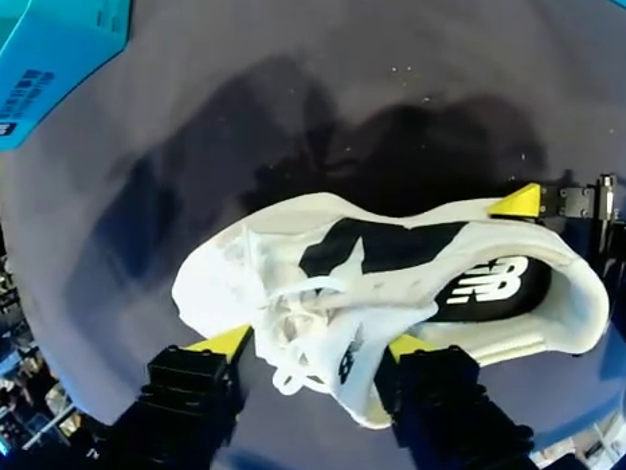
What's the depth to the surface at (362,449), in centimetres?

27.7

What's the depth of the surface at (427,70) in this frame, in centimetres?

17.1

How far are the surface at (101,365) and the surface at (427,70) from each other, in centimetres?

59.1

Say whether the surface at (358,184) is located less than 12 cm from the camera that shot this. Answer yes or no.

no

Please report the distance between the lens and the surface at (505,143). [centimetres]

17.2

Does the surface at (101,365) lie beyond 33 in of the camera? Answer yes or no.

no

